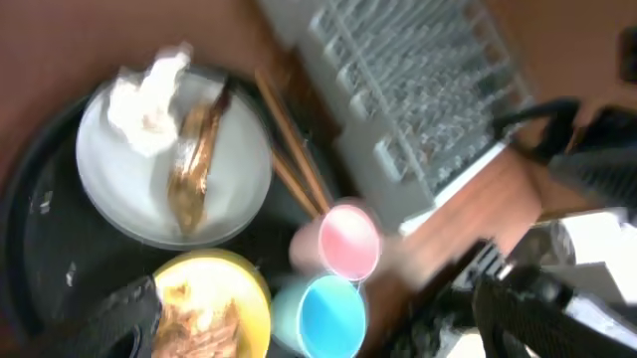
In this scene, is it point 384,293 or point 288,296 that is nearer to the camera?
point 288,296

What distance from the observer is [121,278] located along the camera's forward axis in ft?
0.936

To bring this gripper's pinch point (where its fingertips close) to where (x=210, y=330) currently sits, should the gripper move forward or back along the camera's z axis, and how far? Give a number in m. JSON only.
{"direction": "forward", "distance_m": 0.199}

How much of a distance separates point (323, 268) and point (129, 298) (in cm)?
24.9

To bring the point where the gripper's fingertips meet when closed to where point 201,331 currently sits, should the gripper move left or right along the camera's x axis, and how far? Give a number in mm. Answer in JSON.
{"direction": "left", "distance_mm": 105}

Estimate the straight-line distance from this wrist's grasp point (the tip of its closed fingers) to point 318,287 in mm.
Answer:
254

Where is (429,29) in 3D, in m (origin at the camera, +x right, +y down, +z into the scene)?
(0.218, -0.297, 0.634)

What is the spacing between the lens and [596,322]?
1.148ft

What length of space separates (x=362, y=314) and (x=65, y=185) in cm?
29.5

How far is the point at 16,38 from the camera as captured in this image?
0.296m

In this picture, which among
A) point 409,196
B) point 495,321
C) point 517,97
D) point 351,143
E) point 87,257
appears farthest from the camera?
point 517,97

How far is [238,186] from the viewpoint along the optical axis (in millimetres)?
369

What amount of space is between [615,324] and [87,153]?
0.563 metres

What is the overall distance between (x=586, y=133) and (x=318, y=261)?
0.270m

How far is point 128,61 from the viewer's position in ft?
1.138

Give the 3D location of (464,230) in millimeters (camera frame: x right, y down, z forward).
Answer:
(269, 94, 598)

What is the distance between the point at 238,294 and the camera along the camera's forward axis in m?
0.315

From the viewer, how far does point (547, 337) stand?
0.216ft

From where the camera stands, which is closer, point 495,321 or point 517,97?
point 495,321

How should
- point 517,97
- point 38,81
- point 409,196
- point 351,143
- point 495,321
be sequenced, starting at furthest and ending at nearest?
point 517,97
point 351,143
point 409,196
point 38,81
point 495,321

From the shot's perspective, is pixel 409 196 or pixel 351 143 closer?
pixel 409 196

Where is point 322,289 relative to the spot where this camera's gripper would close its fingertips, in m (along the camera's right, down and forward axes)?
(0.005, 0.081, 0.242)

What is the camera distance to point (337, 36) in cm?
43.2

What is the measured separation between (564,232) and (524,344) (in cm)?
269.0

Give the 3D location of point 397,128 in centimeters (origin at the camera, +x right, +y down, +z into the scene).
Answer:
(9.9, -6.4, 40.7)

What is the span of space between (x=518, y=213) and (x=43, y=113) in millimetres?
841

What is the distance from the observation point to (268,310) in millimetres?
302
